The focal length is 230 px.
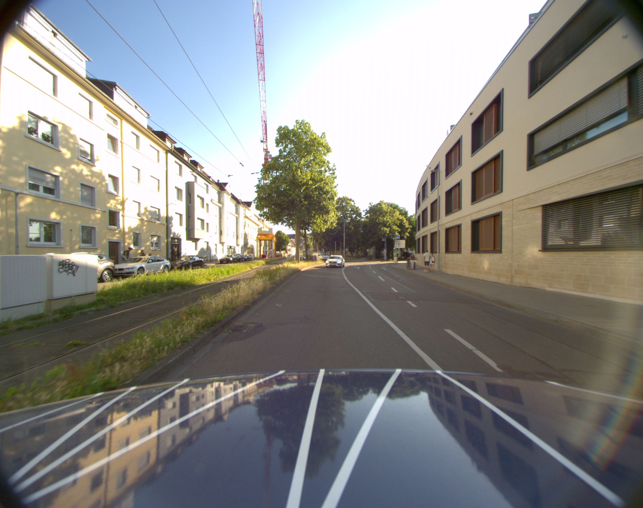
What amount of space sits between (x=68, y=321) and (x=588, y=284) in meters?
14.9

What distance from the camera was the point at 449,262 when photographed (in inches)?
686

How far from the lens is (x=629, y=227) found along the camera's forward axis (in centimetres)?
645

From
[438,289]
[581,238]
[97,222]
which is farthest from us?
[97,222]

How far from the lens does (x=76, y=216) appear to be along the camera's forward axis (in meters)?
15.3

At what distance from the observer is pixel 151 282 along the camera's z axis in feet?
29.5

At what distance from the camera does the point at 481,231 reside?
13.3m

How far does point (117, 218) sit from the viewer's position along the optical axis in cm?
1899

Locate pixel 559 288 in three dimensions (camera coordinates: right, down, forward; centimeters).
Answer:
(860, 115, 820)

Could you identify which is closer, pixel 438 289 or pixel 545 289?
pixel 545 289

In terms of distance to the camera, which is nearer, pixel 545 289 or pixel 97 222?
pixel 545 289

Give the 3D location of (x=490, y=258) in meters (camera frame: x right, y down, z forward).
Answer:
(9.05, 0.10, 12.18)

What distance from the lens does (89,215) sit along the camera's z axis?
53.0 ft

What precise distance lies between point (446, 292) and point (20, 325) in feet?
48.5

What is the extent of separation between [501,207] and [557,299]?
4.81 m

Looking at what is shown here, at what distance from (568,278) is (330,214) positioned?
75.0 ft

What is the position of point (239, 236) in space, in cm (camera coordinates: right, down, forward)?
(-2009, -483, 5458)

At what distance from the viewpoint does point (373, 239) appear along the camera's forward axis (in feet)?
191

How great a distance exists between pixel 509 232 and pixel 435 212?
1168 centimetres

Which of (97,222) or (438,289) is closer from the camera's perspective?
(438,289)

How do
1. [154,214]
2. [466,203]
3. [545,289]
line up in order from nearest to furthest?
[545,289] < [466,203] < [154,214]

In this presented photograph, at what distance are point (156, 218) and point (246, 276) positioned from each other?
14836mm

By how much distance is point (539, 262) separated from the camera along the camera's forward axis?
29.4ft
